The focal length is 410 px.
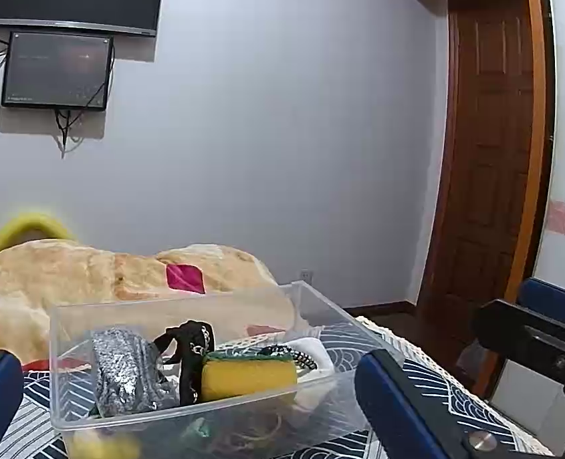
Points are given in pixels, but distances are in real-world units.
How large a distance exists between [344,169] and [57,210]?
4.506 feet

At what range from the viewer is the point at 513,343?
5.21 inches

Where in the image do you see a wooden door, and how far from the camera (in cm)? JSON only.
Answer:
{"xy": [491, 168], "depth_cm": 206.7}

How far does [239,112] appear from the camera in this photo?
67.88 inches

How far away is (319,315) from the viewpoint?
0.404 metres

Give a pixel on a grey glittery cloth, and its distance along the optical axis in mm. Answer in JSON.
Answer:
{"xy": [126, 371], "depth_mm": 233}

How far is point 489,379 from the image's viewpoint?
1.372m

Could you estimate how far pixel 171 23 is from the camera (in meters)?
1.482

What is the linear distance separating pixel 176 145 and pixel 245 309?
1.322 meters

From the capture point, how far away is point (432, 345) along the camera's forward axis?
2201 mm

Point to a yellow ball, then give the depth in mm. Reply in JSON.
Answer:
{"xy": [104, 453], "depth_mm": 205}

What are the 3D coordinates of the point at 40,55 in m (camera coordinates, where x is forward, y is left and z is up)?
(1.188, 0.830, 0.640)

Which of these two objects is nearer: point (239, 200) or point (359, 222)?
point (239, 200)

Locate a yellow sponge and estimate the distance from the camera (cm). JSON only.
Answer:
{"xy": [247, 378], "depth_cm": 26.3}

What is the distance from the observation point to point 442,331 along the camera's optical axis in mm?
2332

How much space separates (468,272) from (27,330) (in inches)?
87.08

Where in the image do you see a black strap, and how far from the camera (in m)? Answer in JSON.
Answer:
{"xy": [190, 341], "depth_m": 0.267}

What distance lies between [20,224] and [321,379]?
1.464 meters

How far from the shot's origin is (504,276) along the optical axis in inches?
77.76

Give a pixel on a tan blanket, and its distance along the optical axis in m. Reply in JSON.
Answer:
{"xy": [123, 274], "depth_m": 0.795}

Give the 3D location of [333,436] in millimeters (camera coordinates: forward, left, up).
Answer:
(305, -49, -166)

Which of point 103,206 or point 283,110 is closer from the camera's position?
point 103,206

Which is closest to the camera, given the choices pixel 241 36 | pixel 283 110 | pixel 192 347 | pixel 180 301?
pixel 192 347
